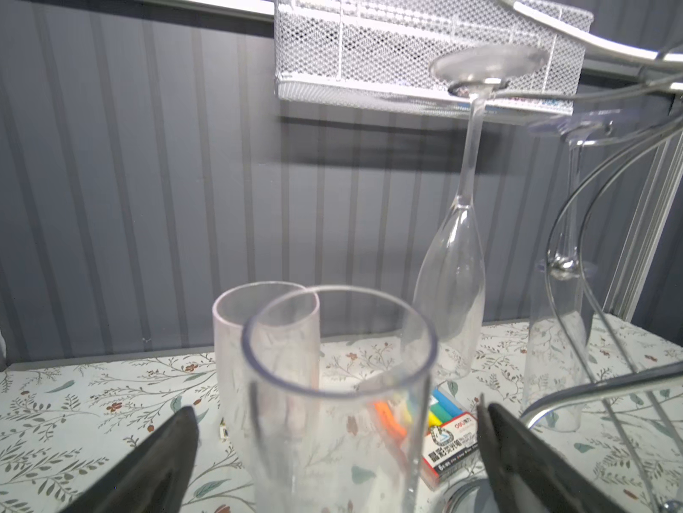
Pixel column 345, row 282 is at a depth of 52.5 cm.
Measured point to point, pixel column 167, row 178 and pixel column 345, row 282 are 32.0 cm apart.
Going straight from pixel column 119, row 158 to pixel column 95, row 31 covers 13.8 cm.
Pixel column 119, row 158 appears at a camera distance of 39.3 cm.
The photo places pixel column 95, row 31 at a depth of 35.1 cm.
